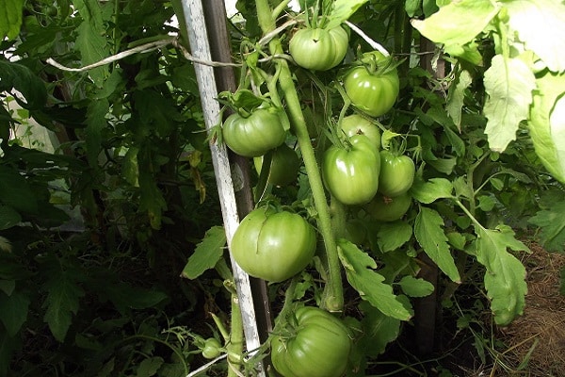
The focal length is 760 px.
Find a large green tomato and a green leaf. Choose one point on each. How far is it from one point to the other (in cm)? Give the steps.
Large green tomato: pixel (273, 244), depth ≈ 75.4 cm
Green leaf: pixel (502, 271), depth ≈ 92.9 cm
Gap in the image plane ≈ 28.3 cm
Depth gap = 92.9 − 75.4 = 17.5 cm
Straight-line distance = √(gap in the image plane² + depth gap²) = √(28.3² + 17.5²) = 33.3 cm
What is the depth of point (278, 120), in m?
0.738
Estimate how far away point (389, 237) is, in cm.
98.1
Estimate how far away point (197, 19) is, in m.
0.737
